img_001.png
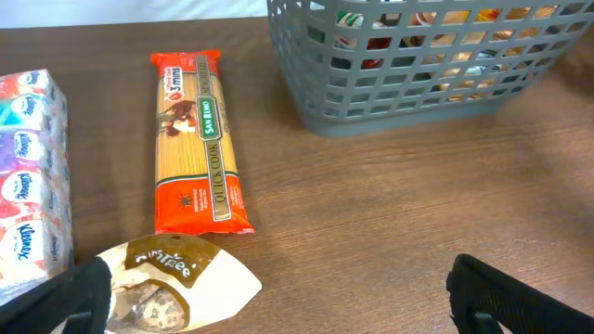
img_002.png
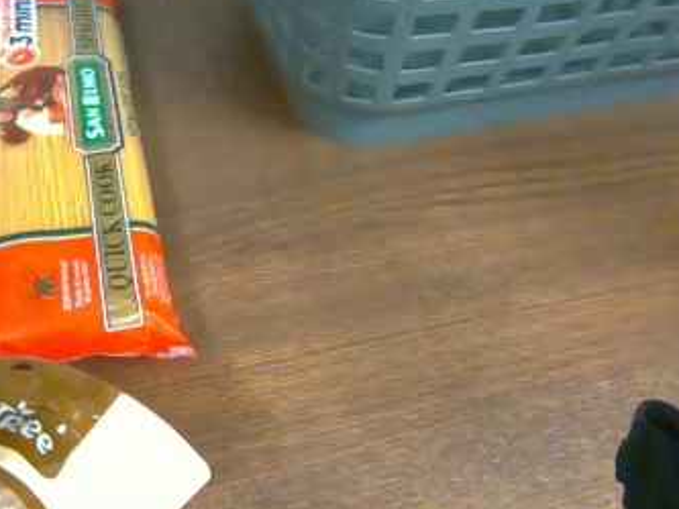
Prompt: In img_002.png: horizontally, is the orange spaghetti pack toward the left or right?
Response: Left.

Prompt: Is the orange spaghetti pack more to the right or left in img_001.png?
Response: Left.

